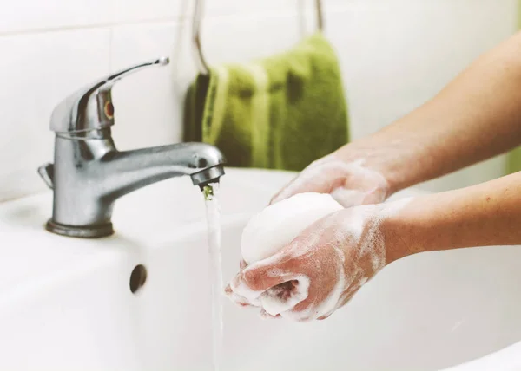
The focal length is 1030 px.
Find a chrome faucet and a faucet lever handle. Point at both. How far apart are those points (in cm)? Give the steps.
Chrome faucet: pixel (106, 165), depth ≈ 82.3 cm
Faucet lever handle: pixel (93, 103), depth ≈ 80.5 cm
Offset across the image ≈ 4.8 cm
Depth offset = 82.3 - 80.5 = 1.8 cm
Total distance = √(offset across the image² + depth offset²) = √(4.8² + 1.8²) = 5.1 cm
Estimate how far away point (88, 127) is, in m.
0.812
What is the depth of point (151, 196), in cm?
95.8
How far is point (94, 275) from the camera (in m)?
0.808
